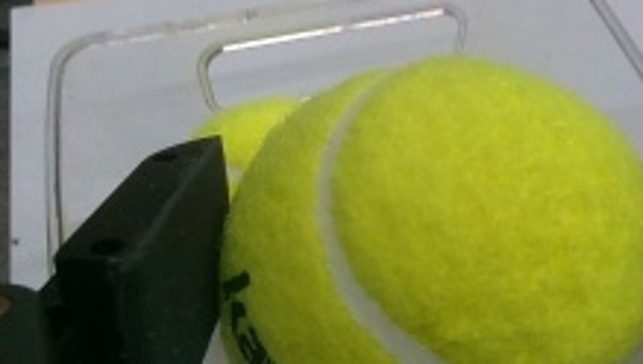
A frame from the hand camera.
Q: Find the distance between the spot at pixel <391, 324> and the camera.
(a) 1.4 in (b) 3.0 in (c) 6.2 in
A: b
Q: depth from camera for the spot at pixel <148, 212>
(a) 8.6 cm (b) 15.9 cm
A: a
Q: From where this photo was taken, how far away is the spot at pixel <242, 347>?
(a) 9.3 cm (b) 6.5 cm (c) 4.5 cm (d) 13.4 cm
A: a
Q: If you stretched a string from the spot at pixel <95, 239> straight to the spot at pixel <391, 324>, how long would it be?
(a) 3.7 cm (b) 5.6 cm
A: a
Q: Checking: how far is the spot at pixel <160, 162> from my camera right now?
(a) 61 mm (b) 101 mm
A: b
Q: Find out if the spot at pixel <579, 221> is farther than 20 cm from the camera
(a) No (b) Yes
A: a
